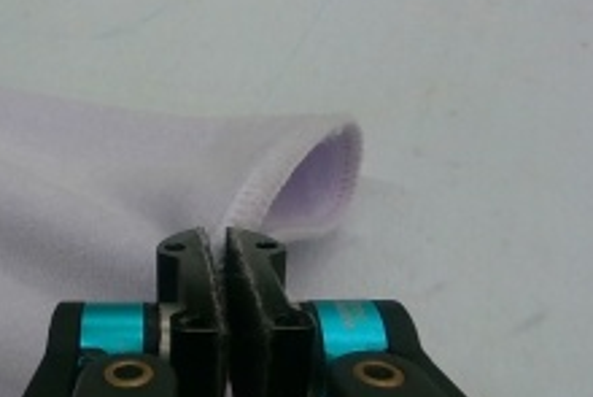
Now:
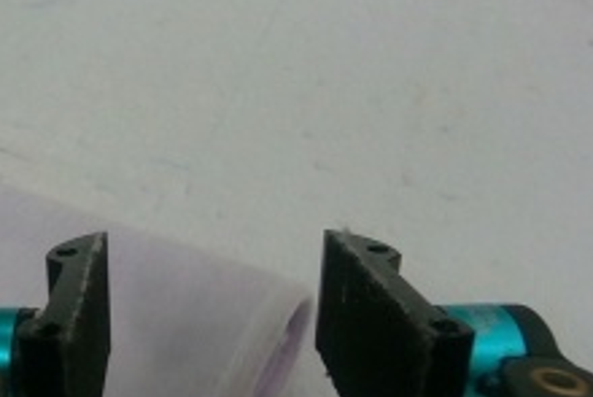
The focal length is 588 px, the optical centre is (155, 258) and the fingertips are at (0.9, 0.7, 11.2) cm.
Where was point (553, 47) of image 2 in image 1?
[550, 48]
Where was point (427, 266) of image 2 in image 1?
[434, 217]
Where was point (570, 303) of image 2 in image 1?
[563, 244]
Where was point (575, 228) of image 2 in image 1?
[569, 184]
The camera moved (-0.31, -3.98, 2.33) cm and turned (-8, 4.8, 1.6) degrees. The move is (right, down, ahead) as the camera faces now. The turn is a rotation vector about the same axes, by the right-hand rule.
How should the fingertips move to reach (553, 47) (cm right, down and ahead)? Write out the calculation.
Match in image 1: (550, 48)
Lens distortion: small
Corrected for the turn = (550, 48) rotated by (8, -4.8, -1.6) degrees = (497, -47)
Parallax in y = -47 − 47 = -94 px
Pixels from centre = -47 − 258 = -305 px
Depth = (focal length × move down − pixels from centre × move ahead) ÷ parallax = (588 × (-3.98) − (-305) × 2.33) ÷ (-94) = (-2340.24 − (-710.65)) ÷ (-94) = -1629.59 ÷ (-94) = 17.3 cm
Right of the camera ≈ 11.9 cm
Down from the camera ≈ -6.3 cm
Offset = (right, down, depth) − fingertips = (11.9, -6.3, 17.3) − (0.9, 0.7, 11.2) = (11.0, -7.0, 6.1) cm
Is that point where the fingertips would close? no
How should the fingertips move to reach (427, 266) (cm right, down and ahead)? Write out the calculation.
Match in image 1: (434, 217)
Lens distortion: small
Corrected for the turn = (434, 217) rotated by (8, -4.8, -1.6) degrees = (378, 129)
Parallax in y = 129 − 266 = -137 px
Pixels from centre = 129 − 258 = -129 px
Depth = (focal length × move down − pixels from centre × move ahead) ÷ parallax = (588 × (-3.98) − (-129) × 2.33) ÷ (-137) = (-2340.24 − (-300.57)) ÷ (-137) = -2039.67 ÷ (-137) = 14.9 cm
Right of the camera = (x − centre x) × depth ÷ focal length = (427 − 155) × 14.9 ÷ 588 = 6.9 cm
Down from the camera = (y − centre y) × depth ÷ focal length = (266 − 258) × 14.9 ÷ 588 = 0.2 cm
Offset = (right, down, depth) − fingertips = (6.9, 0.2, 14.9) − (0.9, 0.7, 11.2) = (6.0, -0.5, 3.7) cm
Is that point where the fingertips would close? no
